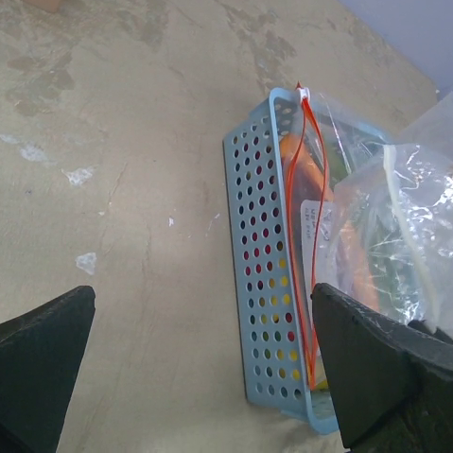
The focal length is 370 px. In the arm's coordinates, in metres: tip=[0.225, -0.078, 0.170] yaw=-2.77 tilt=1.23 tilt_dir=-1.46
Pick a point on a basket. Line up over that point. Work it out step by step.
Basket: pixel (272, 357)
Spot straight below the gripper: (78, 316)
Gap right in the image: about 0.150 m
Gap up in the image: about -0.030 m
Image right, in the arm's axes = (cos(yaw), sin(yaw)) = (cos(-2.77), sin(-2.77)) = (-0.932, -0.363)
Image up, in the arm's axes = (-sin(yaw), cos(yaw)) = (0.363, -0.932)
Move = gap right * image right + gap up * image up = 0.150 * (-0.932, -0.363) + (-0.030) * (0.363, -0.932) = (-0.151, -0.026) m
Goal = tip + move = (0.225, -0.078) + (-0.151, -0.026) = (0.074, -0.104) m
Distance to move = sqrt((-0.151)^2 + (-0.026)^2) = 0.153 m
Lined up already (within 0.02 m)? 0.153 >= 0.02, so no
